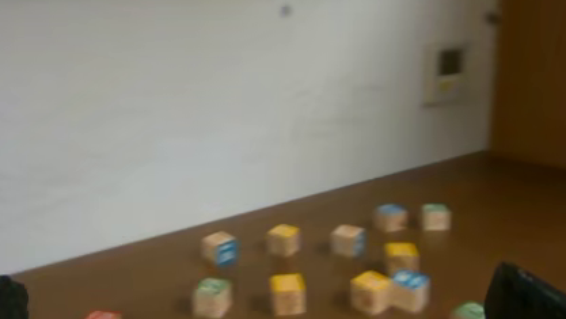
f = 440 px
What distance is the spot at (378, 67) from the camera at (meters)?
0.857
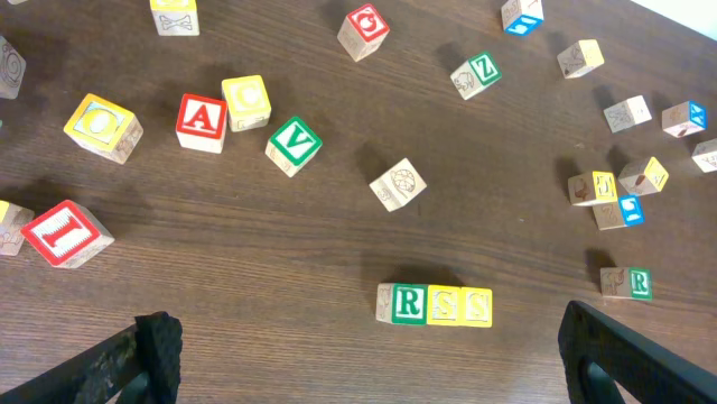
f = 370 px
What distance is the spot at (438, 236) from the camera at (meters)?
0.334
